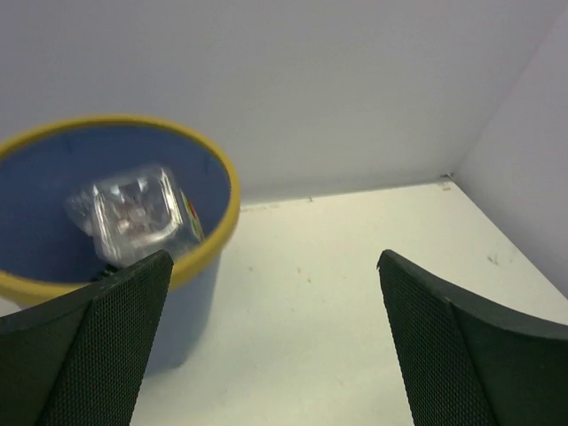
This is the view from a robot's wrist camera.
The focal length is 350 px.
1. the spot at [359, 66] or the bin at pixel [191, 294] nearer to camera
bin at pixel [191, 294]
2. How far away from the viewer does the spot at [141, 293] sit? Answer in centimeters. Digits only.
11.7
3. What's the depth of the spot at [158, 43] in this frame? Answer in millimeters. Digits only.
489
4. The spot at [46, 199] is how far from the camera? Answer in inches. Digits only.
15.3
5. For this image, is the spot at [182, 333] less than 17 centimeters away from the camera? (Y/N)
N
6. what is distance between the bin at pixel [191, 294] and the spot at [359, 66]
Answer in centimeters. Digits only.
51.1
